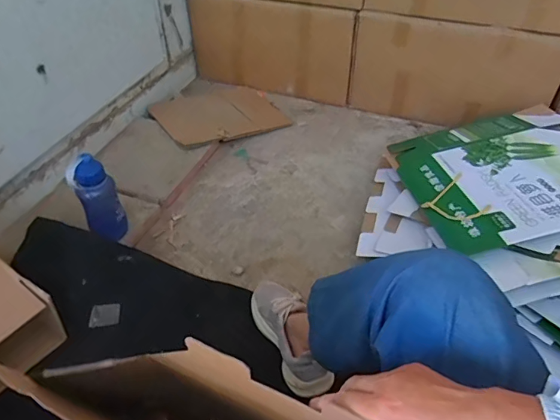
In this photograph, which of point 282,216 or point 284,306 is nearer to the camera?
point 284,306

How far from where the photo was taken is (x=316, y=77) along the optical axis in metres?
1.508

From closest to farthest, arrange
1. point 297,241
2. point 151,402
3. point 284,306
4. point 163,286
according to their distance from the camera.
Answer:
point 151,402
point 284,306
point 163,286
point 297,241

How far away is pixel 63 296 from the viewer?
0.918 meters

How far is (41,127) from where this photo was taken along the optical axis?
103.1 centimetres

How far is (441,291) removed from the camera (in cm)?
44.8

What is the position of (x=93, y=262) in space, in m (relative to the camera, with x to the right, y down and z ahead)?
(-0.403, 0.115, 0.962)

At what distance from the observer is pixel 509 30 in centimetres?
119.6

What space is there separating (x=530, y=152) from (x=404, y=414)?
86.4 cm

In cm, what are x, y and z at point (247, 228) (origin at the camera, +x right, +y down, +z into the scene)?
(-8.2, 4.6, 111.6)

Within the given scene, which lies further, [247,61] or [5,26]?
[247,61]

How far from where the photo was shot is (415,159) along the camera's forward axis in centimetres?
108.8

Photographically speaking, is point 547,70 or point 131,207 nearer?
point 131,207

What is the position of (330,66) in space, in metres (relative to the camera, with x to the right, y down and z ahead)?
(0.165, -0.470, 1.453)

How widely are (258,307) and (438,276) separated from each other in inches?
20.38

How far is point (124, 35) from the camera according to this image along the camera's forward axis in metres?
1.153

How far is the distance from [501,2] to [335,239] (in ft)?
2.440

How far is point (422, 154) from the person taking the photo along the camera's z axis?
110.4 cm

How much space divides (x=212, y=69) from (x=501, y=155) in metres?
1.013

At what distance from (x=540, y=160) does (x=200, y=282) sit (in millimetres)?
783

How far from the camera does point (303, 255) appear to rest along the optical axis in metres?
1.063

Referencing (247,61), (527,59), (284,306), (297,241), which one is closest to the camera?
(284,306)

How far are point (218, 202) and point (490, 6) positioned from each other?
2.906 feet
